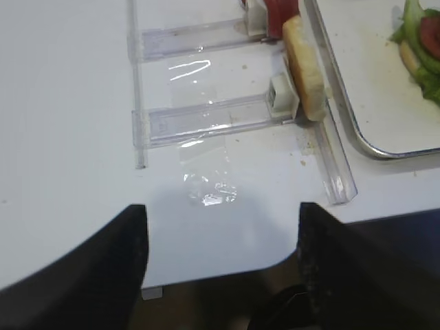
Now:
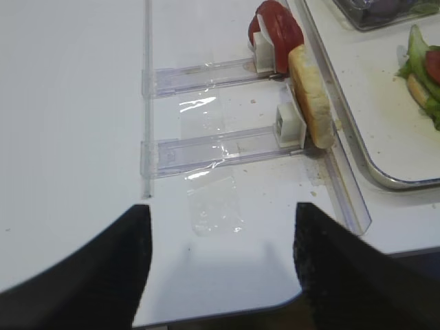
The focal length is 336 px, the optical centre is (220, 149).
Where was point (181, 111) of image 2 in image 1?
[170, 79]
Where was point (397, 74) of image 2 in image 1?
[390, 39]
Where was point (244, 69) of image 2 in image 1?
[235, 31]
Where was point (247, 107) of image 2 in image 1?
[238, 73]
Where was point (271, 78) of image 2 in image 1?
[262, 41]
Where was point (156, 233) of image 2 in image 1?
[152, 203]
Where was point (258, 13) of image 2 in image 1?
out of view
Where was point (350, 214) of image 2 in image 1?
[337, 183]
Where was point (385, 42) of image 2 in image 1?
[380, 2]
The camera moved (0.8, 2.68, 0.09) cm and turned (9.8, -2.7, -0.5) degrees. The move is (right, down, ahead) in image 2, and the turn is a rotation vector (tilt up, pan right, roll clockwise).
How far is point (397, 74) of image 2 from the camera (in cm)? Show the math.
Match in image 1: (390, 39)
Lens distortion: small
Without the rotation = (390, 39) rotated by (-9.8, 2.7, 0.5) degrees = (404, 99)
Shift in y = 99 - 74 = 25 px
Pixels from centre = 99 - 149 = -50 px
Depth = (focal length · move down - pixels from centre · move ahead) / shift = (336 · 2.68 - (-50) · 0.09) / 25 = (900.48 - (-4.5)) / 25 = 904.98 / 25 = 36.2 cm
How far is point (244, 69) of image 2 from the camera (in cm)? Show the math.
Match in image 1: (235, 31)
Lens distortion: small
Without the rotation = (235, 31) rotated by (-9.8, 2.7, 0.5) degrees = (251, 92)
Shift in y = 92 - 69 = 23 px
Pixels from centre = 92 - 149 = -57 px
Depth = (focal length · move down - pixels from centre · move ahead) / shift = (336 · 2.68 - (-57) · 0.09) / 23 = (900.48 - (-5.13)) / 23 = 905.61 / 23 = 39.4 cm
